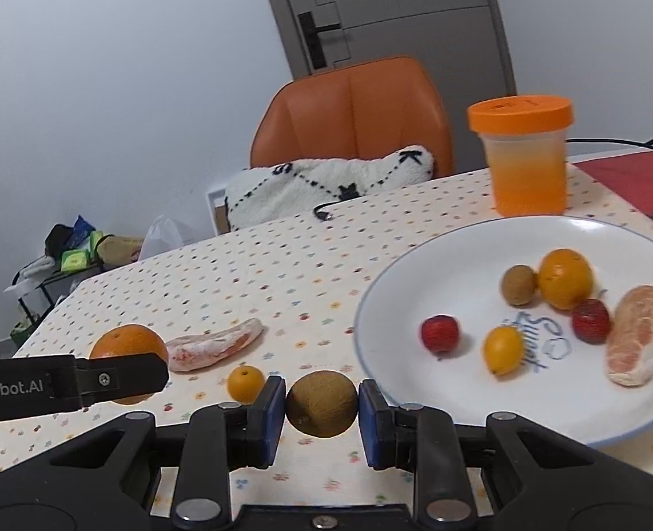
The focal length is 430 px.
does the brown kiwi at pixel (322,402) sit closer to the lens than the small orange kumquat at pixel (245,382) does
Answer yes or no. Yes.
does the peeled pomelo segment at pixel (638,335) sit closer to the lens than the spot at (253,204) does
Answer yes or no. Yes.
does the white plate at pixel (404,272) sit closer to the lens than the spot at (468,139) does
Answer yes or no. Yes.
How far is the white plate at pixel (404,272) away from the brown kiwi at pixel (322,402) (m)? The distance is about 0.175 meters.
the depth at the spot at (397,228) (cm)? That's 42.9 centimeters.
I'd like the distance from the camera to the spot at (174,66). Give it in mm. About 1531 millimeters.
